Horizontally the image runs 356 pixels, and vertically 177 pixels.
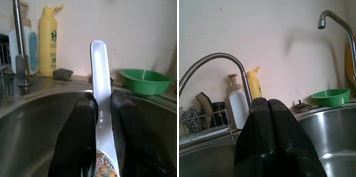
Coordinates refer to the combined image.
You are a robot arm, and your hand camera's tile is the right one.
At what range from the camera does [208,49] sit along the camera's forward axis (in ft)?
1.684

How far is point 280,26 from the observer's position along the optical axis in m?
0.593

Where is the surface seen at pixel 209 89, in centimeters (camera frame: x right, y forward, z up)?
(-20.5, 51.2, -0.2)

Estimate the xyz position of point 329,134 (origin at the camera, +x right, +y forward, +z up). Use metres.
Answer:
(0.208, 0.510, -0.155)

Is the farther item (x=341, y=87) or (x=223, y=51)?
(x=341, y=87)

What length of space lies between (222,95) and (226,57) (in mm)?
172

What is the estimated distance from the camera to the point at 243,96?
48.2cm

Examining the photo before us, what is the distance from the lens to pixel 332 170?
0.451 metres

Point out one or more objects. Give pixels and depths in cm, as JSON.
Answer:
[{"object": "ribbed metal hose faucet", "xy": [198, 64], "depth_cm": 34.1}]

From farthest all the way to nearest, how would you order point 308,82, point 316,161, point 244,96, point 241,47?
point 308,82 > point 241,47 > point 244,96 > point 316,161

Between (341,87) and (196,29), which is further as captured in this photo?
(341,87)

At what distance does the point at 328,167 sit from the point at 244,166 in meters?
0.494

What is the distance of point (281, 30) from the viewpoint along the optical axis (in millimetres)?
593

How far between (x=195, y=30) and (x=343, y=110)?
1.883 feet

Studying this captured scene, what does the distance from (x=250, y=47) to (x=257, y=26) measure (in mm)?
88

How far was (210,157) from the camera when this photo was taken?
41.6cm

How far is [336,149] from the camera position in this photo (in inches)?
19.79

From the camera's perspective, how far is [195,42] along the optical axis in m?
0.501
